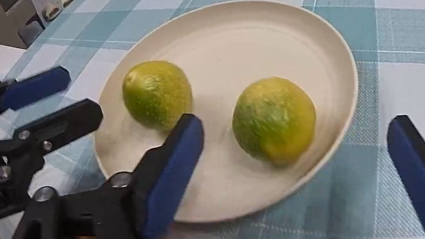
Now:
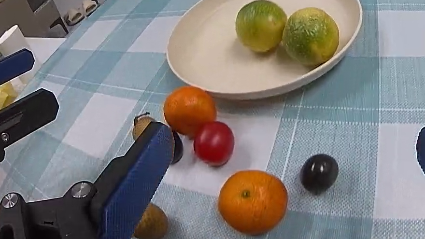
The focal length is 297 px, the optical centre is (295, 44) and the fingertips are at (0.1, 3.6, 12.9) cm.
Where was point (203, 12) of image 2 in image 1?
[149, 51]
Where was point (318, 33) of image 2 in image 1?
[273, 126]
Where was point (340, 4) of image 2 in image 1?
[324, 53]
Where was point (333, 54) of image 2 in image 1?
[309, 146]
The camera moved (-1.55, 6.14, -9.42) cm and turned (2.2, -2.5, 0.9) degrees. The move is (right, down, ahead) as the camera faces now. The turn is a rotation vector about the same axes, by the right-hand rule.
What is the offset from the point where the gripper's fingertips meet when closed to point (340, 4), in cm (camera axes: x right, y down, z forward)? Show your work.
In image 1: (324, 53)
Lens distortion: small
Corrected for the turn = (324, 53) rotated by (-2.2, 2.5, -0.9) degrees = (337, 64)
Disparity in y = 64 - 4 = 60 px
Pixels from centre = 64 - 44 = 20 px
Depth = (focal length * move down - pixels from centre * move ahead) / disparity = (297 * 6.14 - 20 * (-9.42)) / 60 = (1823.58 - (-188.4)) / 60 = 2011.98 / 60 = 33.5 cm
Right of the camera ~ 5.2 cm
Down from the camera ~ -4.7 cm
Offset = (right, down, depth) - fingertips = (5.2, -4.7, 33.5) - (0.1, 3.6, 12.9) = (5.1, -8.3, 20.6) cm
Between the fingers? no
